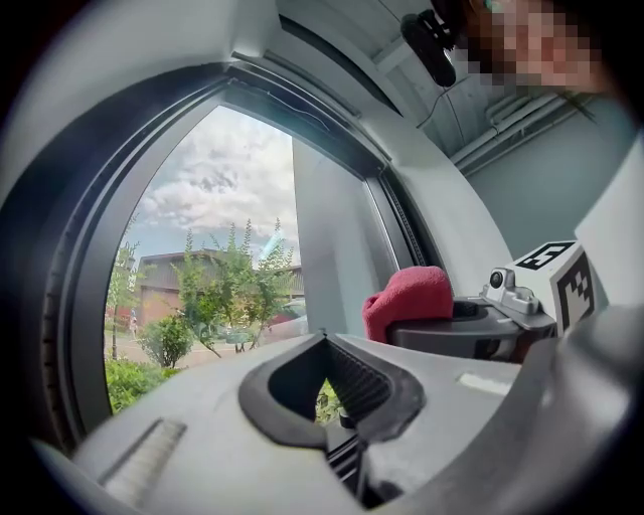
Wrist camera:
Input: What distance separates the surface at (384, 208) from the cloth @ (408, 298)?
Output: 0.583 metres
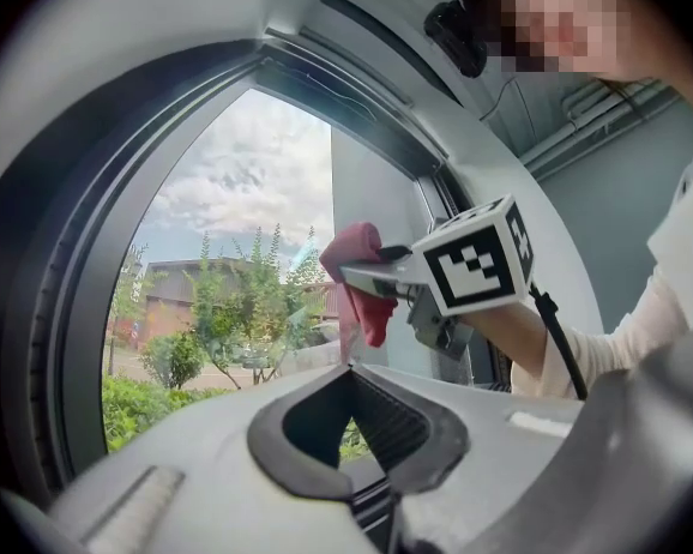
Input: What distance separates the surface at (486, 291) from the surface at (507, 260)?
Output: 0.025 metres
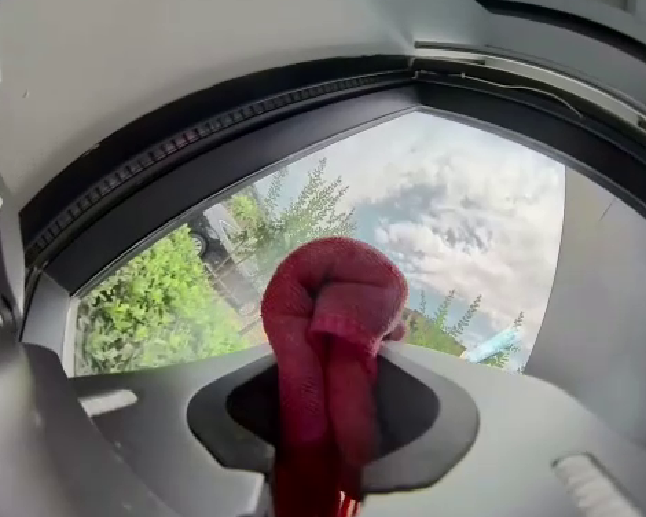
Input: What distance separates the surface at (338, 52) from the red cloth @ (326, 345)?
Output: 0.428 metres
